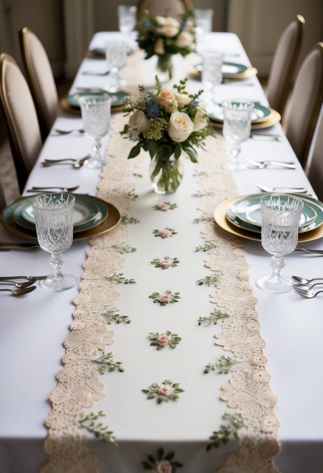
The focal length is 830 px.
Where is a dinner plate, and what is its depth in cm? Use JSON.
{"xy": [255, 212], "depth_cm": 199.0}
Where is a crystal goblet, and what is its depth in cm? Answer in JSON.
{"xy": [55, 234], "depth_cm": 169.6}
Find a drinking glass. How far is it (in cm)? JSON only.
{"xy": [278, 236], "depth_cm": 170.6}
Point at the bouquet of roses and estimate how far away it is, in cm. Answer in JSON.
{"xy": [166, 128], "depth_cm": 201.2}
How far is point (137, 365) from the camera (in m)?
1.525
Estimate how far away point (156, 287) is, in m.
1.745
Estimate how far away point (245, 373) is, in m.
1.508
